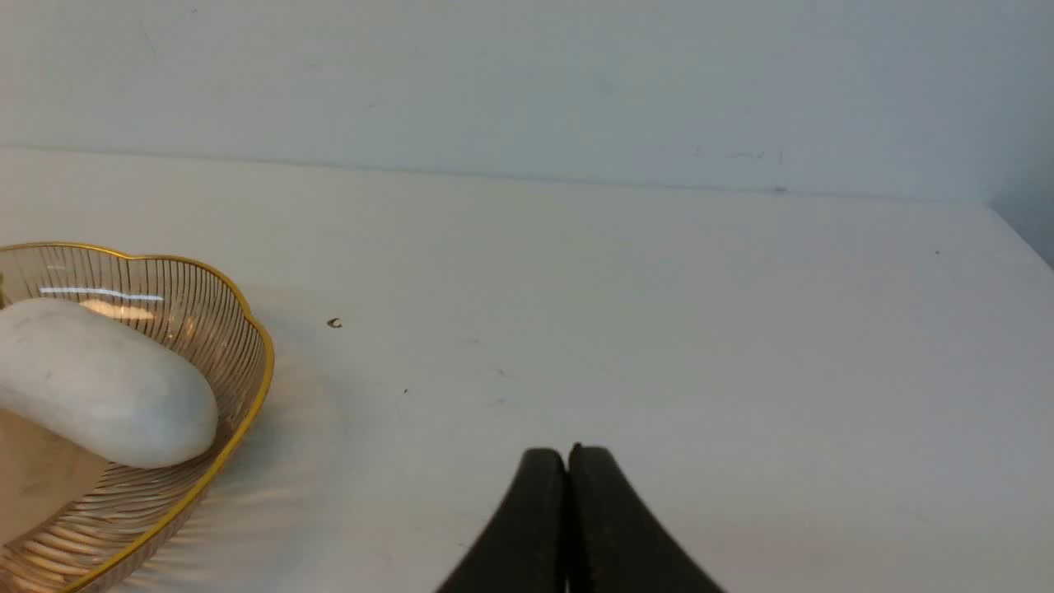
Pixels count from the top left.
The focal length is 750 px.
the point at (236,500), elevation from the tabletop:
0.000 meters
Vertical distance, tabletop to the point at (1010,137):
0.056 meters
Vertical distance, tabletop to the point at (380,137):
0.027 meters
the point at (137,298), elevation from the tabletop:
0.022 meters
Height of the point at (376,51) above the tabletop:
0.089 meters
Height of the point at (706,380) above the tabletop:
0.000 meters
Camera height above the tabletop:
0.239 meters
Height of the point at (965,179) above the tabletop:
0.021 meters
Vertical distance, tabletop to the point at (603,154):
0.025 meters
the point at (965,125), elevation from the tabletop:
0.064 meters
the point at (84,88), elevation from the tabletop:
0.049 meters
